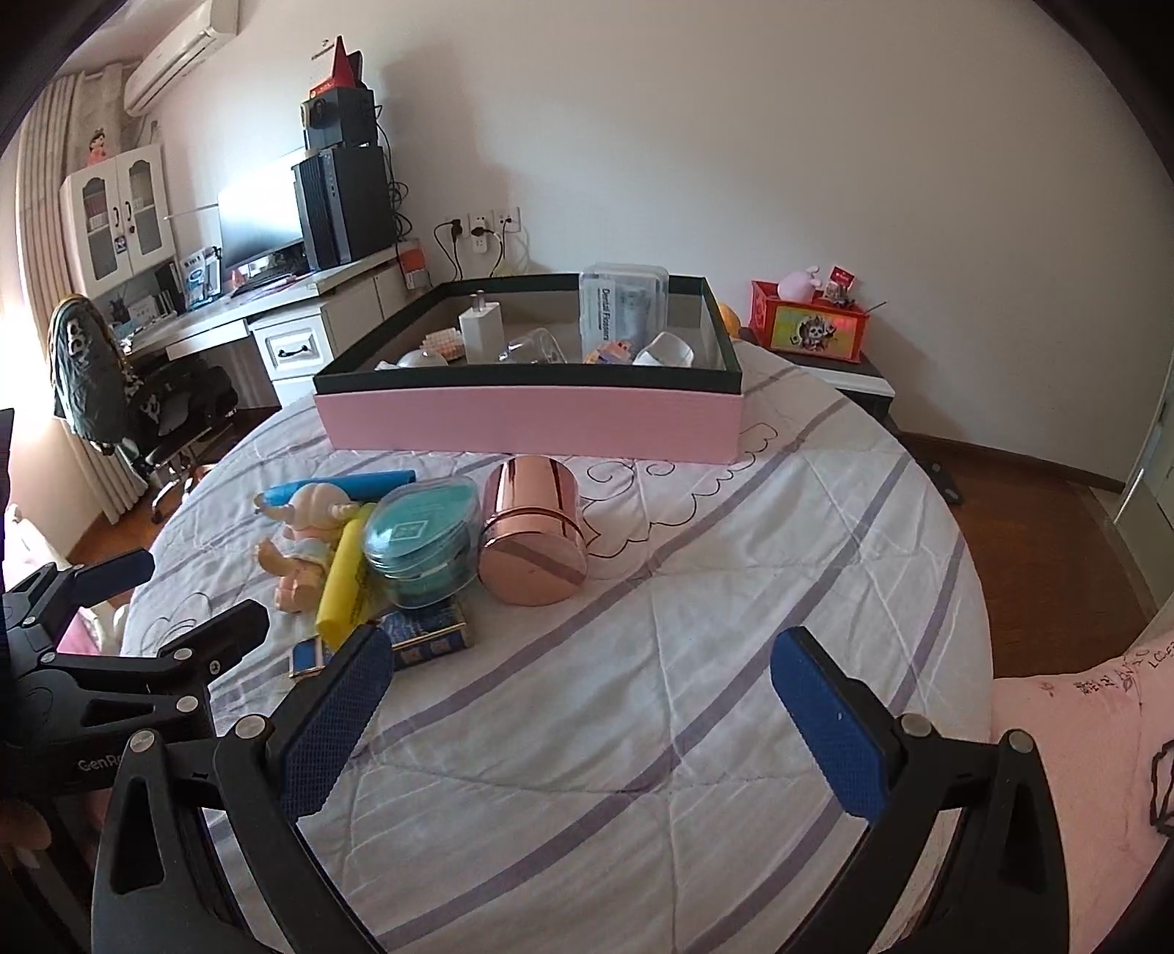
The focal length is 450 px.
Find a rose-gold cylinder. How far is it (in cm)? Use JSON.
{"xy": [532, 528], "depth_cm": 17.2}
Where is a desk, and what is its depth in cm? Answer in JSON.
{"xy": [219, 316], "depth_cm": 95.6}
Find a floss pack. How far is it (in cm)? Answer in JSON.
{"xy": [619, 304], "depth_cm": 28.7}
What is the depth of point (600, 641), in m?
0.174
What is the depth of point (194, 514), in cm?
24.6
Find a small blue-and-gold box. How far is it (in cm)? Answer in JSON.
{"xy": [430, 635], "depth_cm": 16.7}
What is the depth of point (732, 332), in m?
1.081
